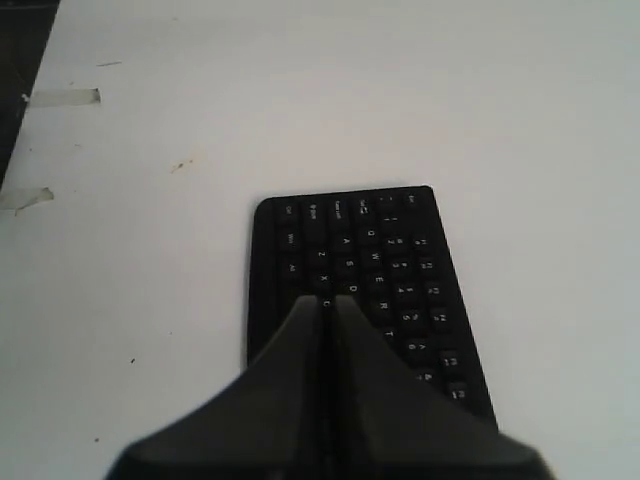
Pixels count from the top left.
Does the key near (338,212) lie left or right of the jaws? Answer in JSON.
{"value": "right"}

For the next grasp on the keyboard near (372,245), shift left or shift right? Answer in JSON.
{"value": "right"}

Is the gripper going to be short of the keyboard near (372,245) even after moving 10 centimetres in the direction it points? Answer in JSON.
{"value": true}

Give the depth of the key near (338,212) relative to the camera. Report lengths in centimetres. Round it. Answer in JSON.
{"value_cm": 37}

